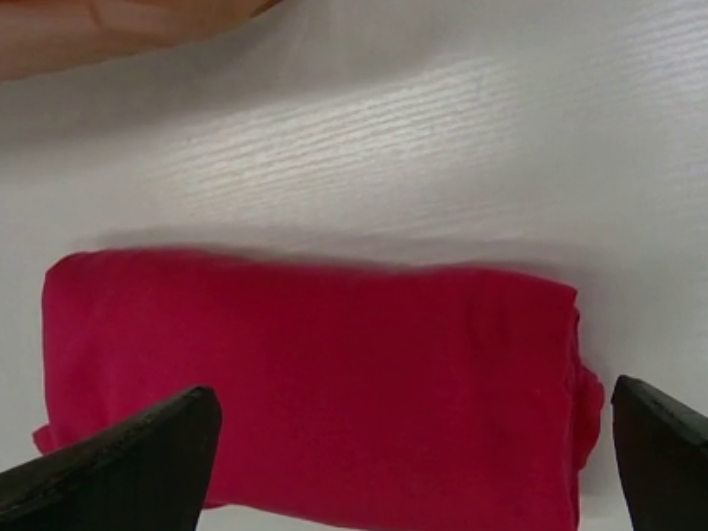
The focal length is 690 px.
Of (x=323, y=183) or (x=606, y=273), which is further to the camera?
(x=323, y=183)

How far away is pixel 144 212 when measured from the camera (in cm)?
31.1

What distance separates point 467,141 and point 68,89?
174 mm

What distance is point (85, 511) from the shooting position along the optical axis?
0.10 meters

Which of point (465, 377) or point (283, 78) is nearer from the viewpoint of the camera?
point (465, 377)

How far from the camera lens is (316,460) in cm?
25.6

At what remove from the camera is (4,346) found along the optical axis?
35.2cm

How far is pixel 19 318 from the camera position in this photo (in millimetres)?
345

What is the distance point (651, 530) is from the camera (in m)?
0.12

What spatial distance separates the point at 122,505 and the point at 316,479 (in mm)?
158

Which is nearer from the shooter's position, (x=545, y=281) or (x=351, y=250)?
(x=545, y=281)

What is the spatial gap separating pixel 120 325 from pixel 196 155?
0.08m

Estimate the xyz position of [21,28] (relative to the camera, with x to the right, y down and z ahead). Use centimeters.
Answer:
(-8.6, -6.2, 19.5)

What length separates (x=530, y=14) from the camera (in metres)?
0.24

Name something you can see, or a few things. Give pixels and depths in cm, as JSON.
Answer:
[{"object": "t-shirt", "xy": [313, 393], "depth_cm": 25.3}]

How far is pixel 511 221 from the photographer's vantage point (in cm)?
25.7

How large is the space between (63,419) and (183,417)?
0.19 meters

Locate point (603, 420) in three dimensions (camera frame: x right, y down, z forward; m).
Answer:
(0.098, 0.061, 0.258)
